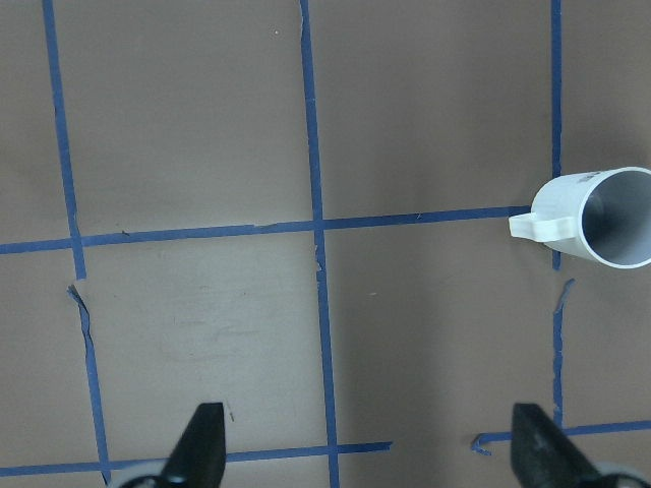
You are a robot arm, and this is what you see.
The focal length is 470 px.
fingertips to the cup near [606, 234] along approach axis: 30.6 centimeters
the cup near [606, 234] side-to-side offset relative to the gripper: right 25.6 centimeters
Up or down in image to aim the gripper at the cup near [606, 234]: up
